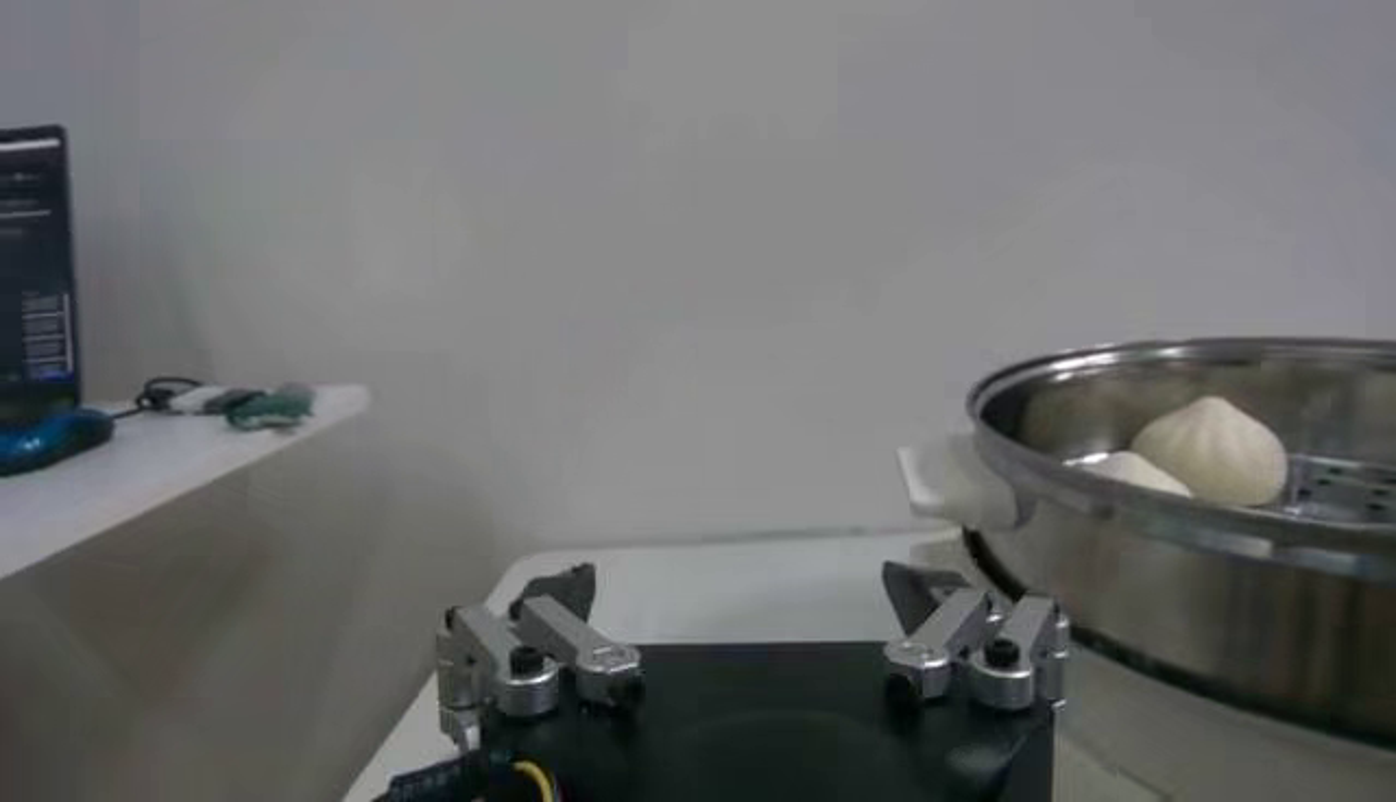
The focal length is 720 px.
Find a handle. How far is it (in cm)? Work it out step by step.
Pixel: (956, 491)
Edges: (910, 499), (999, 477)
Span in the image = sqrt((999 - 910)**2 + (499 - 477)**2) = 92 px
Physical span ~ 4.1 cm
Depth = focal length * physical span / span in the image = 720 * 4.1 / 92 = 32.1 cm
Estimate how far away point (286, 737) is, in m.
0.862
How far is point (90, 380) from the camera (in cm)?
77.1
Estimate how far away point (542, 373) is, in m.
0.722
